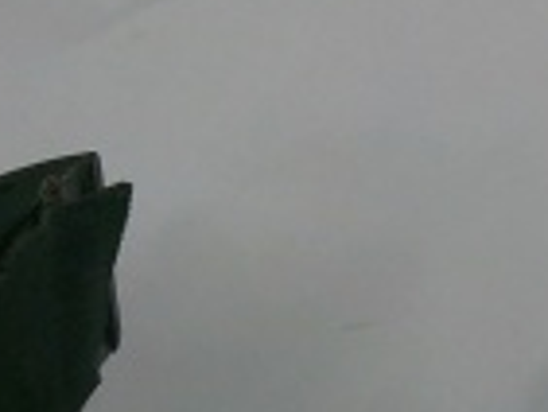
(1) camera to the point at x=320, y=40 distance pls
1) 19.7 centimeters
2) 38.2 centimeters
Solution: 1
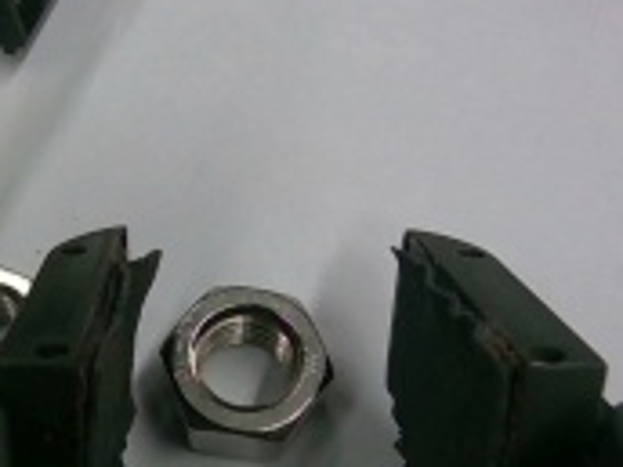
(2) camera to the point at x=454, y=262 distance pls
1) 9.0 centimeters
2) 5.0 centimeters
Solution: 1
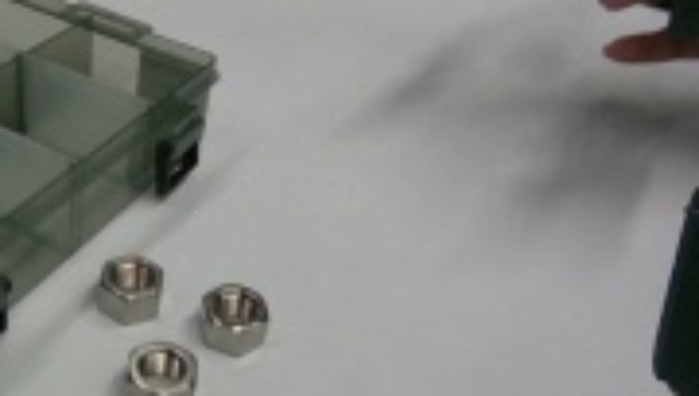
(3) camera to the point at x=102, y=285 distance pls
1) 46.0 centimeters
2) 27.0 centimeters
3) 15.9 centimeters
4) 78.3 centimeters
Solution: 2
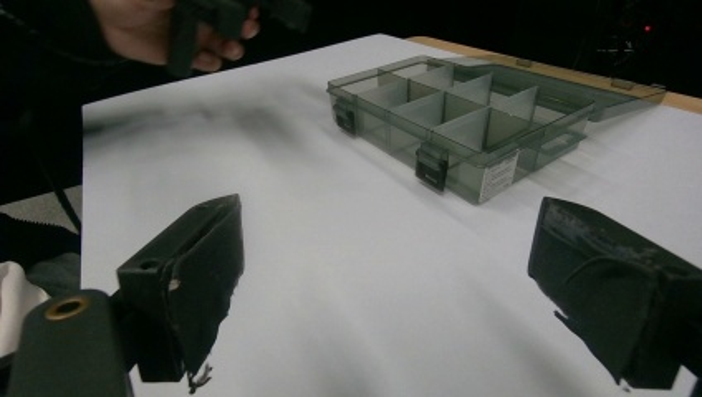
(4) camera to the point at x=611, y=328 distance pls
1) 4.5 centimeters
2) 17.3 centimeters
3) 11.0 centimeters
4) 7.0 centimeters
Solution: 4
